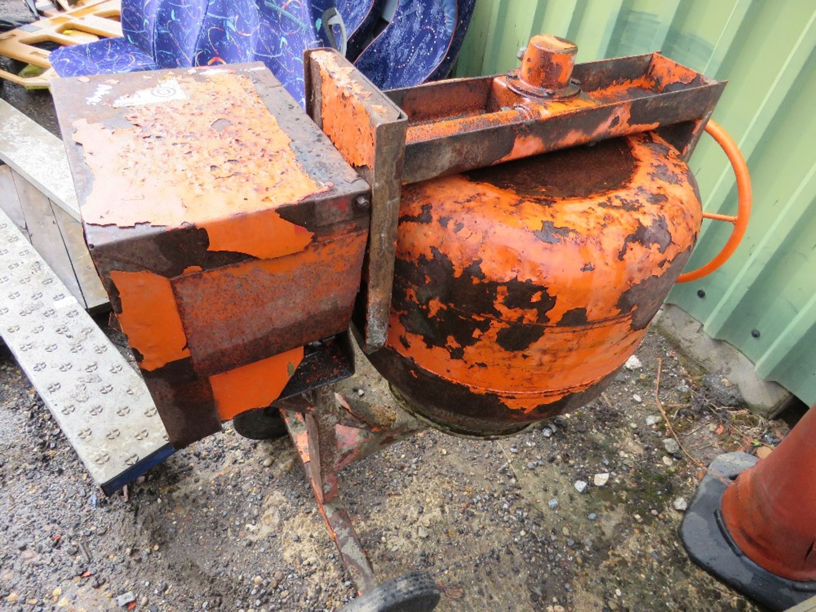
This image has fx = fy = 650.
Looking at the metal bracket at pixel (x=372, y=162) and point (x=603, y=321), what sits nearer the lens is the metal bracket at pixel (x=372, y=162).
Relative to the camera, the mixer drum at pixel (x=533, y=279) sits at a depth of ninety-five centimetres.
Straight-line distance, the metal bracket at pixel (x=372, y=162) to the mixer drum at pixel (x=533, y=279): thirty centimetres.
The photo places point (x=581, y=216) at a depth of ninety-eight centimetres.
